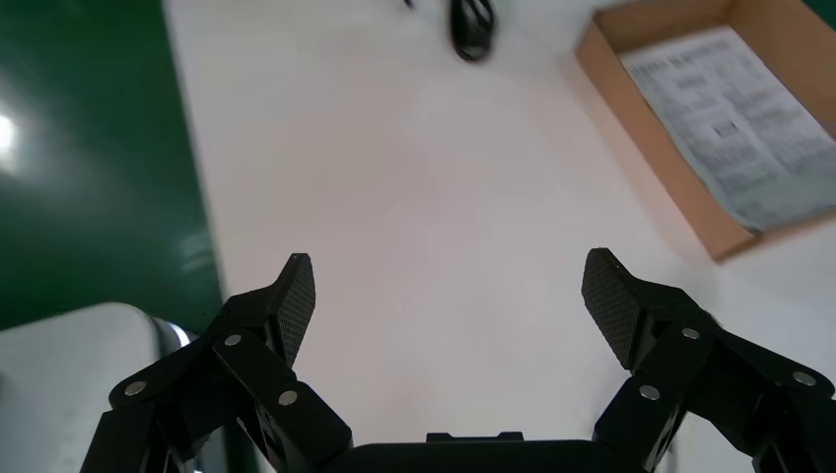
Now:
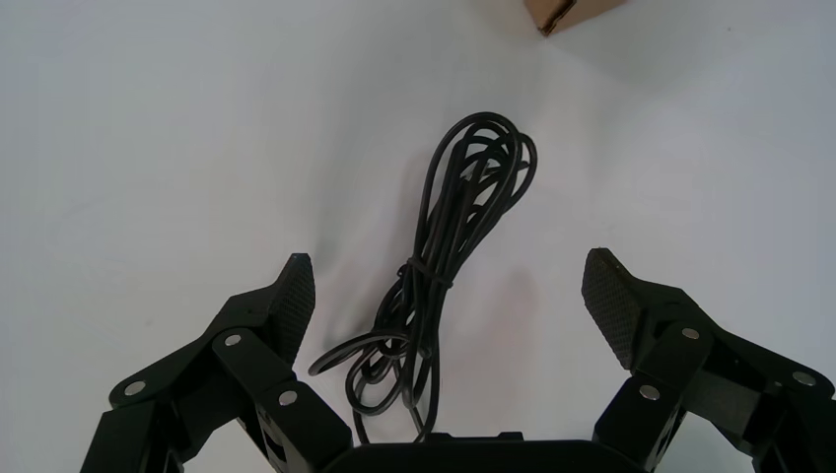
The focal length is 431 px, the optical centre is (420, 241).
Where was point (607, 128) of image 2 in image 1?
[745, 312]
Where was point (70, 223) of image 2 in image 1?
[458, 330]
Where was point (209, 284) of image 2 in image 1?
[519, 371]
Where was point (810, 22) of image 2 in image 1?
out of view
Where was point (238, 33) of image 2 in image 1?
[538, 247]
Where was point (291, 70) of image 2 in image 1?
[562, 266]
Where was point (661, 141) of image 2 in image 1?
[785, 324]
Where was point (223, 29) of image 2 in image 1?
[531, 244]
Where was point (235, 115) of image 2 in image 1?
[535, 286]
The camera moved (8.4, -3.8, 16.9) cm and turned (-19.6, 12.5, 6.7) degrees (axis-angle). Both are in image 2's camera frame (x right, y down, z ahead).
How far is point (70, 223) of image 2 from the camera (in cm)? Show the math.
Match in image 1: (458, 330)
Lens distortion: small
With the camera's turn undone = (458, 330) rotated by (19.6, -12.5, -6.7) degrees = (364, 181)
Disparity in x = 364 - 70 = 294 px
Pixels from centre = 364 - 420 = -56 px
Depth = (focal length × move right - pixels from centre × move ahead) / disparity = (431 × 8.4 - (-56) × 16.9) / 294 = (3620.4 - (-946.4)) / 294 = 4566.8 / 294 = 15.5 cm
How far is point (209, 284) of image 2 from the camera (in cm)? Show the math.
Match in image 1: (519, 371)
Lens distortion: small
With the camera's turn undone = (519, 371) rotated by (19.6, -12.5, -6.7) degrees = (426, 212)
Disparity in x = 426 - 209 = 217 px
Pixels from centre = 426 - 420 = 6 px
Depth = (focal length × move right - pixels from centre × move ahead) / disparity = (431 × 8.4 - 6 × 16.9) / 217 = (3620.4 - 101.4) / 217 = 3519 / 217 = 16.2 cm
